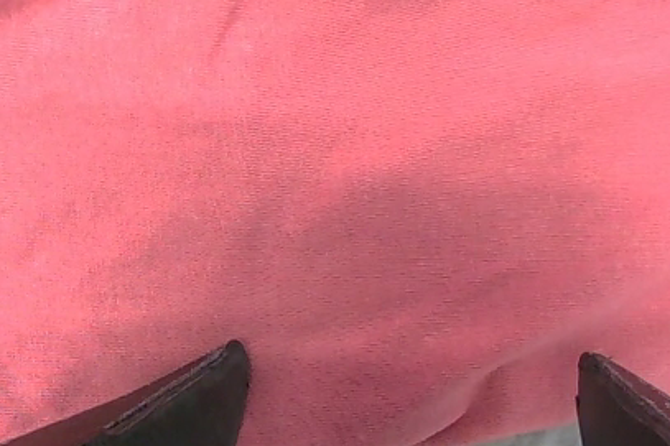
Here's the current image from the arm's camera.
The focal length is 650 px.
Q: Give the straight-line distance between the red cloth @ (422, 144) and the tool tip. Use mm.
A: 56 mm
